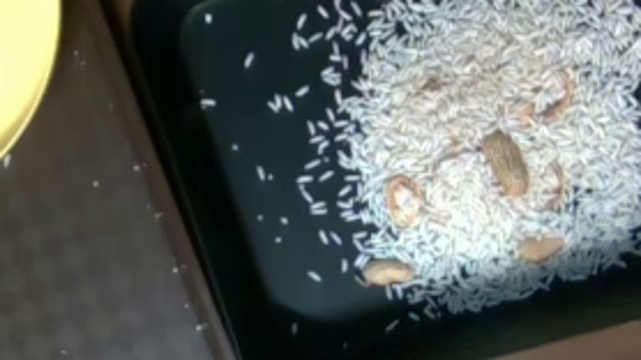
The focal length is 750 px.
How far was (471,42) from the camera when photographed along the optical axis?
322mm

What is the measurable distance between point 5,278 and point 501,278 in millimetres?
229

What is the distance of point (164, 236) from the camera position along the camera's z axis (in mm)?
341

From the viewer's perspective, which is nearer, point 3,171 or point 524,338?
point 524,338

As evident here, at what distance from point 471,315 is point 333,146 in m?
0.09

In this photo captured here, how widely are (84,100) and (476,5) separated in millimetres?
179

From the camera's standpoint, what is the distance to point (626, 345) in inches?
12.79

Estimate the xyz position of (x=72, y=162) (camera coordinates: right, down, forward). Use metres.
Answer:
(-0.118, -0.008, 0.344)

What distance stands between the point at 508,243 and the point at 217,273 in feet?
0.40

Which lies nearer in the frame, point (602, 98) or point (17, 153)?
point (602, 98)

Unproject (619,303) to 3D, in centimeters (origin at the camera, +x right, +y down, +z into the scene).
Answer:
(11.5, 4.8, 31.8)

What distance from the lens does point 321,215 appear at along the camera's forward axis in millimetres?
333

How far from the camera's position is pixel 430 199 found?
1.071ft

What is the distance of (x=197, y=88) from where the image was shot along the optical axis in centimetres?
33.6

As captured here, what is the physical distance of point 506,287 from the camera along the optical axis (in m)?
0.33

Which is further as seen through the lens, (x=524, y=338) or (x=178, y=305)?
(x=178, y=305)

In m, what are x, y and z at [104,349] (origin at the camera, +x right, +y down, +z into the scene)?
(-0.103, 0.081, 0.347)

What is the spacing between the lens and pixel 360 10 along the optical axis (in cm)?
32.7

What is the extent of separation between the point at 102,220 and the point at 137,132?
0.04 metres

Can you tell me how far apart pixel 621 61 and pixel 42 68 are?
24.8cm

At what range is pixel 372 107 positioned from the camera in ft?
1.08
